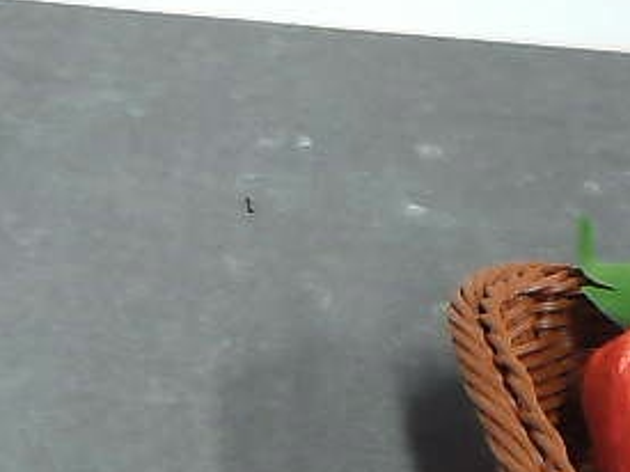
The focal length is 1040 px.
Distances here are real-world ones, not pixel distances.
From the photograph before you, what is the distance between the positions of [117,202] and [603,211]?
0.774 feet

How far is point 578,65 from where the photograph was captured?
73.8 centimetres

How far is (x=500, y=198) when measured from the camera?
0.530m

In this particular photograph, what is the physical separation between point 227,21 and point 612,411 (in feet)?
1.684

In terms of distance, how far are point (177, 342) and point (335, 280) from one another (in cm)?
8.5

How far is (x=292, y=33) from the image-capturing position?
2.394 ft

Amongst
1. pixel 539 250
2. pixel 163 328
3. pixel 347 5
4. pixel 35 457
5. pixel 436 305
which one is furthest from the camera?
pixel 347 5

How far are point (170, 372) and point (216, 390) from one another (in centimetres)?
1.9

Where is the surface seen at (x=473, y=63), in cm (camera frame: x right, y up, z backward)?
(10.2, 11.2, -71.7)

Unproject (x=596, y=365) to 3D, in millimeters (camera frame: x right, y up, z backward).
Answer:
(76, -36, -293)

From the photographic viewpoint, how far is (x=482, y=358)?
27.4cm

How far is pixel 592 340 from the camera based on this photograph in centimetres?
31.7

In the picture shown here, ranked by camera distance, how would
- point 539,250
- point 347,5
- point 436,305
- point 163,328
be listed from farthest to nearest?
point 347,5, point 539,250, point 436,305, point 163,328

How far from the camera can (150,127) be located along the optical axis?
1.814 ft

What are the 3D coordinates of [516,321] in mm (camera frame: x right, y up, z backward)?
(59, -26, -313)

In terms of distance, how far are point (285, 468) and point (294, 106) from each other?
1.047 feet

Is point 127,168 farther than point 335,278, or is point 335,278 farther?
point 127,168

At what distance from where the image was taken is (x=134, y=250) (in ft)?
1.427

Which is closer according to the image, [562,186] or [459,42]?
[562,186]

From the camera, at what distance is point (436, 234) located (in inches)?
19.16

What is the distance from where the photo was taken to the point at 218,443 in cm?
33.1

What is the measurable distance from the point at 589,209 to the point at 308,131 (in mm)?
151

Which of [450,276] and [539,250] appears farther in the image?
[539,250]
